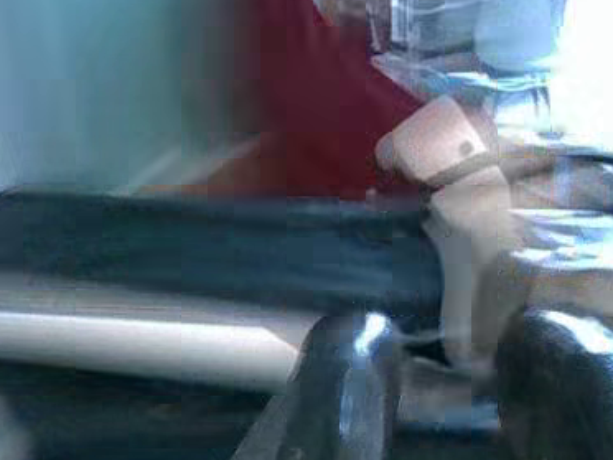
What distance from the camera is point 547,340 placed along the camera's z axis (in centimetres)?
7.9

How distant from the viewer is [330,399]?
0.072 meters

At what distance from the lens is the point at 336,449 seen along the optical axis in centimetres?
6.9

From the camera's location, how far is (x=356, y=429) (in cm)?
7.3

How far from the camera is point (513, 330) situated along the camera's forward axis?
89 mm
